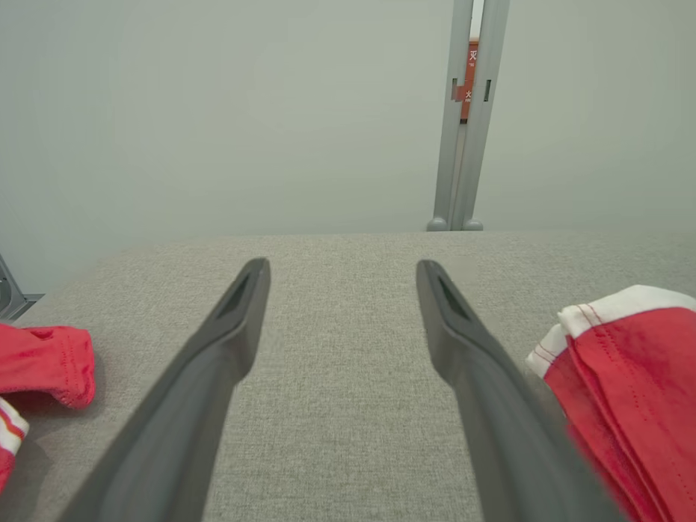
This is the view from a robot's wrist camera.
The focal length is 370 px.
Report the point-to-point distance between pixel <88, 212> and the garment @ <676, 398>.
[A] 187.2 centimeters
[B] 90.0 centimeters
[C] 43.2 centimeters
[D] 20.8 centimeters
[B] 90.0 centimeters
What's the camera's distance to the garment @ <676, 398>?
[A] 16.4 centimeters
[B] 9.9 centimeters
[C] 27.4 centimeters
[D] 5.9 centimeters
[A] 16.4 centimeters
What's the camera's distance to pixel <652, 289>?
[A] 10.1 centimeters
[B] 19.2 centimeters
[B] 19.2 centimeters
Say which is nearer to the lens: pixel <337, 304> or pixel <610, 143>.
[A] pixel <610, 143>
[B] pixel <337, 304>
[B] pixel <337, 304>
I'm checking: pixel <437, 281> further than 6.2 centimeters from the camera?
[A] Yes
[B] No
[A] Yes
